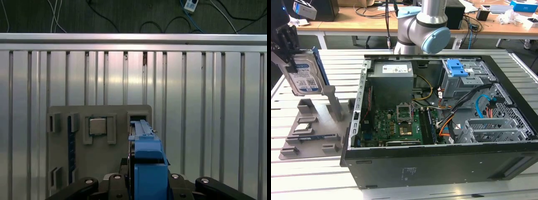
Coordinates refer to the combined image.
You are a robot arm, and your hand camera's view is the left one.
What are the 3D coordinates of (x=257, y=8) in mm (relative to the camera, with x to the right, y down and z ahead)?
(896, -670, 1176)

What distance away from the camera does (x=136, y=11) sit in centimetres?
116.7

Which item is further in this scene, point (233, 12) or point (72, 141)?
point (233, 12)

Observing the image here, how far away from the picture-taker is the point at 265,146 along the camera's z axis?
33.6 centimetres

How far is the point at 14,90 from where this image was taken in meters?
0.343

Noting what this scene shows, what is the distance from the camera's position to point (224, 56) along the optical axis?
0.341 metres

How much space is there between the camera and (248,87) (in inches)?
13.27

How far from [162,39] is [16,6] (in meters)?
1.370

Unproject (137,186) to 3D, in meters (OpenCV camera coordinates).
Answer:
(0.003, 0.055, 0.106)

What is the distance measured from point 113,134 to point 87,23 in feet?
3.587

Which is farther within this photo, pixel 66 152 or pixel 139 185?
pixel 66 152

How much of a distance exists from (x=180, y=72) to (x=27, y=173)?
38.0cm

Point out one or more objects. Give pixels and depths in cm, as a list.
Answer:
- dark blue strip [72, 146]: 32.1 cm
- fixture plate [59, 167]: 33.3 cm
- slatted aluminium table [208, 104]: 33.8 cm
- small square chip [98, 126]: 32.3 cm
- disk [146, 167]: 10.7 cm

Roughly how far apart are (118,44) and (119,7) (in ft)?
3.279

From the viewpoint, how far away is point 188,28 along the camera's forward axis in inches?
45.98

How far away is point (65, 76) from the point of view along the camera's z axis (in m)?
0.342

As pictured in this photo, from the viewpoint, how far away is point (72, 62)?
342 mm

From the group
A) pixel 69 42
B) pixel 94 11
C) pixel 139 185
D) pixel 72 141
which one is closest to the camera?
pixel 139 185
